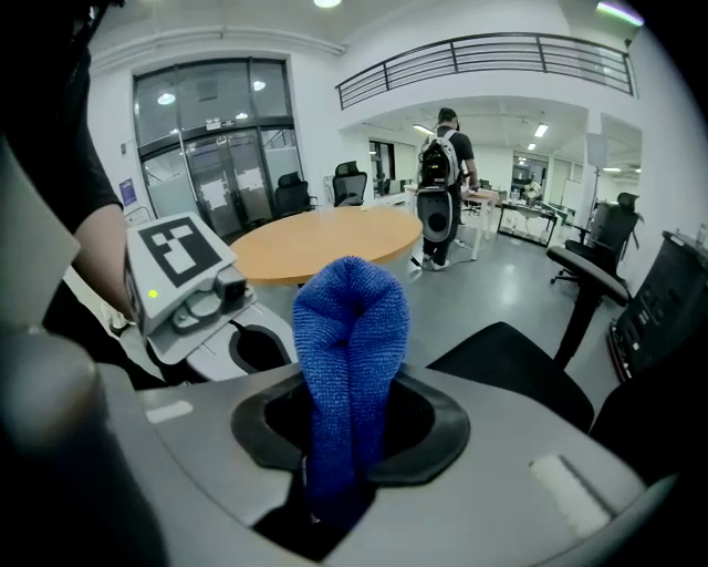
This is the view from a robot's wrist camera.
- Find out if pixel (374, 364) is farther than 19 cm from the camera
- No
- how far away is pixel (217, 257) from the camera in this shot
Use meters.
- About 0.121 m
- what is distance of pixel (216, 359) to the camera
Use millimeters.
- About 98 mm
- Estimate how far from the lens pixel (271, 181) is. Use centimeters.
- About 362.4 cm
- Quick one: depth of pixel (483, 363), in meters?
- About 0.366 m
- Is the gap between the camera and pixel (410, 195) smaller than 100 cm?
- No
